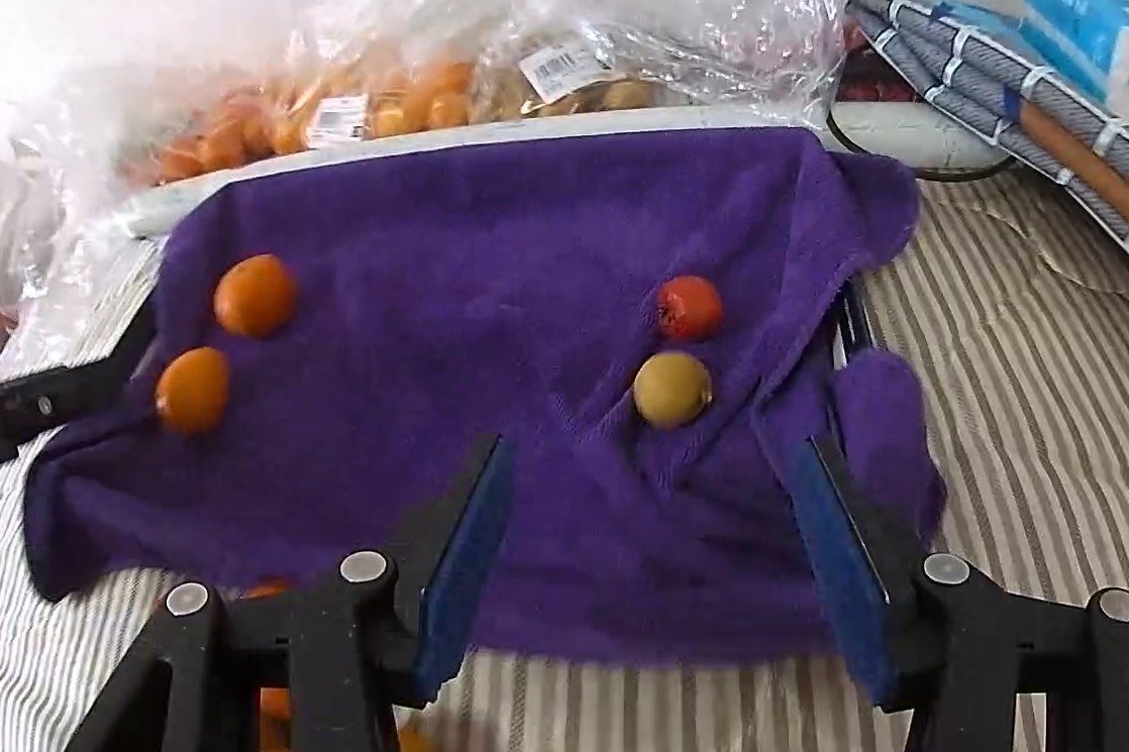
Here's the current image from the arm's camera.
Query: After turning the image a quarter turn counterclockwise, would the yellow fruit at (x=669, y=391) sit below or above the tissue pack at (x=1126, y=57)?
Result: Below.
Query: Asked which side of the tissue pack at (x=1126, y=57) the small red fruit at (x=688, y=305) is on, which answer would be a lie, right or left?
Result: Right.
